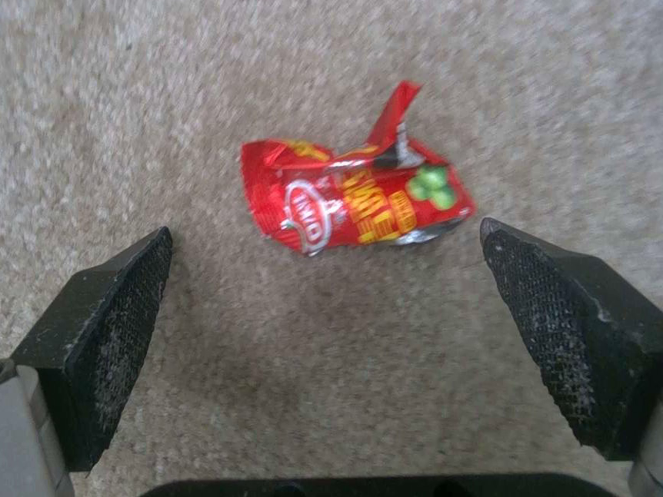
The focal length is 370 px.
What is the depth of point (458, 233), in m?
0.139
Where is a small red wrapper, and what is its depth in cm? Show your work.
Position in the image: (392, 191)
Opposite edges: (256, 223), (434, 153)
Apparent size = √((434 − 256)² + (223 − 153)²) = 191 px
Real size ≈ 6.4 cm
Distance from the camera = focal length × real size ÷ apparent size = 370 × 6.4 ÷ 191 = 12.4 cm
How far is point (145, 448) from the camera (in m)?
0.116
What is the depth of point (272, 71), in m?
0.141
